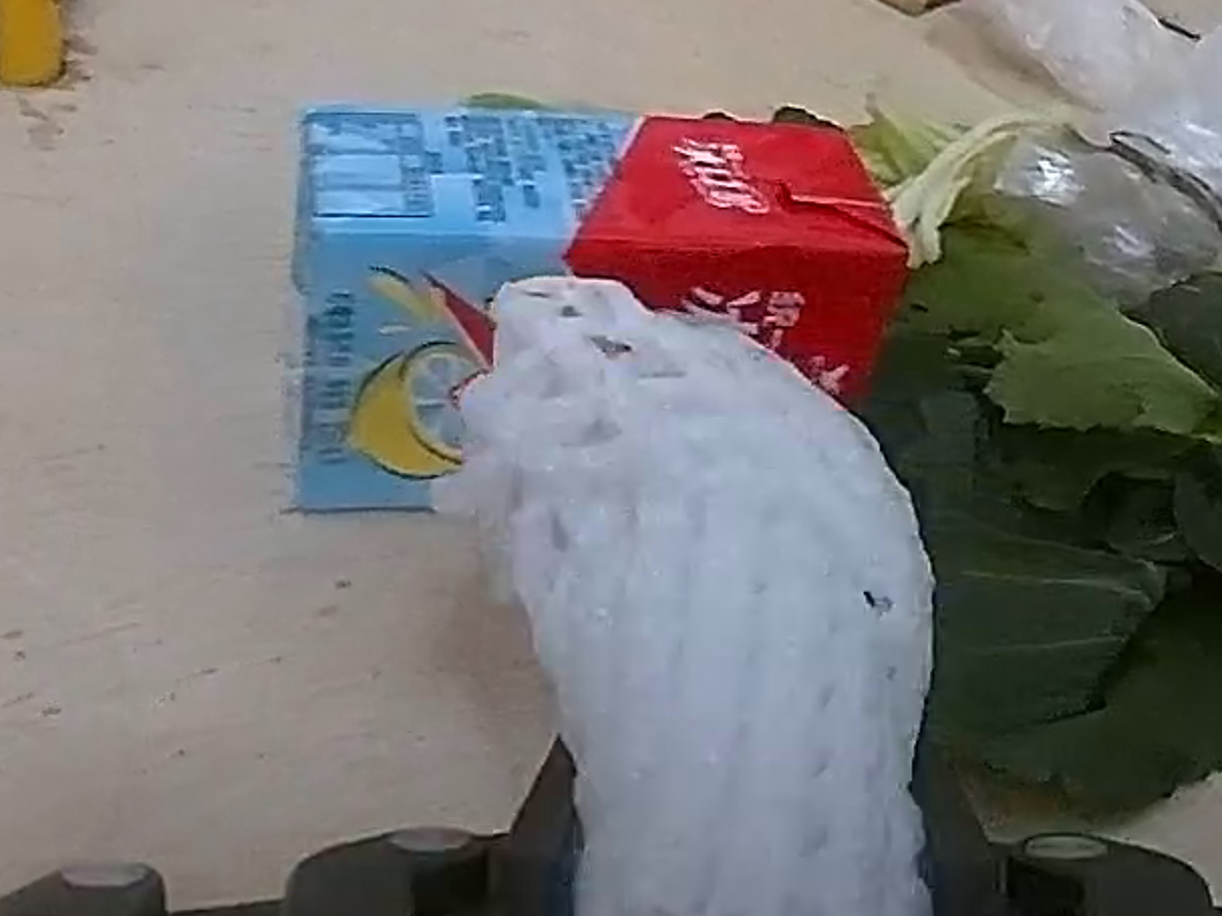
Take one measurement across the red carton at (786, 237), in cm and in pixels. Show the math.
Physical size: about 5.5 cm
Endpoints: (618, 160), (901, 290)
Size in pixels = sqrt((901 - 618)^2 + (290 - 160)^2) = 311 px
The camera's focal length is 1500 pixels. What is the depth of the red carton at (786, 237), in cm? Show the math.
Distance from the camera = focal length * physical size / size in pixels = 1500 * 5.5 / 311 = 26.5 cm
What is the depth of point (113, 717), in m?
0.222
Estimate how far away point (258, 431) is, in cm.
28.0
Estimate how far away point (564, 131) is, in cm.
26.0
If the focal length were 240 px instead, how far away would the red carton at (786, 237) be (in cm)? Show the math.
Distance from the camera = focal length * physical size / size in pixels = 240 * 5.5 / 311 = 4.2 cm
